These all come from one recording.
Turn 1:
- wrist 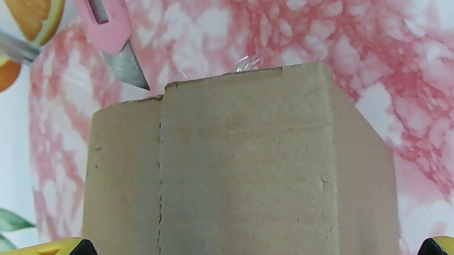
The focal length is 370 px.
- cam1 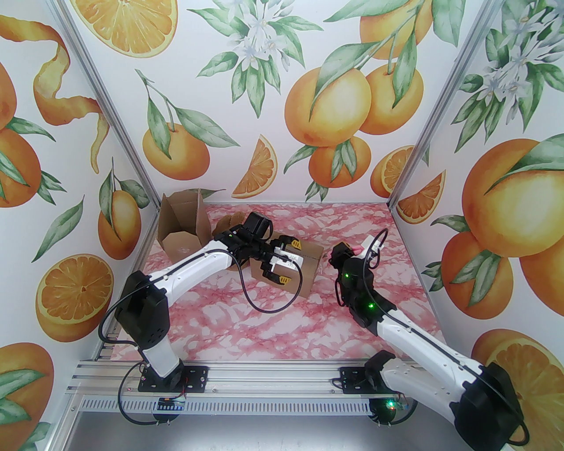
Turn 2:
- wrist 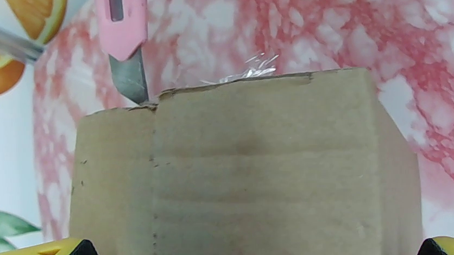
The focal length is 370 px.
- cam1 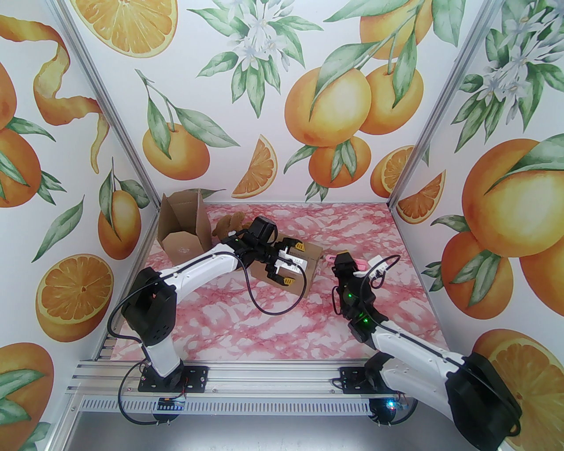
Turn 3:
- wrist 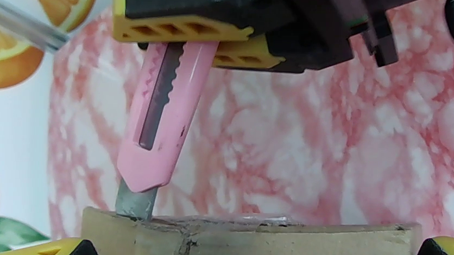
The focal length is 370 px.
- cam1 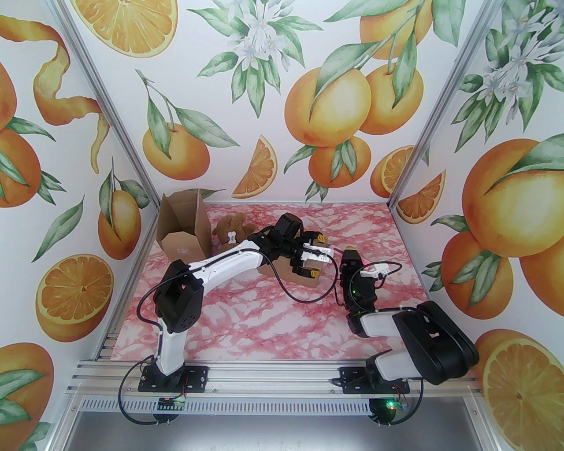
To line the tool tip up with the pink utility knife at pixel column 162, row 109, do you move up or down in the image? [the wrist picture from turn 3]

To face the pink utility knife at pixel column 162, row 109 head-on, the arm should shift in its camera frame up.

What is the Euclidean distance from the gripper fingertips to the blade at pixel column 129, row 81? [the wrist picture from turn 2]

Measured at the fingertips, my distance to the blade at pixel column 129, row 81 is 9.1 centimetres.

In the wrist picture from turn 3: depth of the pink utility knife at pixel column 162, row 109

From the lens, the pink utility knife at pixel column 162, row 109 is about 12.7 centimetres away.

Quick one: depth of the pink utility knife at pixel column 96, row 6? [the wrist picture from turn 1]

The pink utility knife at pixel column 96, row 6 sits 15.4 centimetres from the camera.

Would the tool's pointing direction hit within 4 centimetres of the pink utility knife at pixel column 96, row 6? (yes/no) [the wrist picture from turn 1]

no

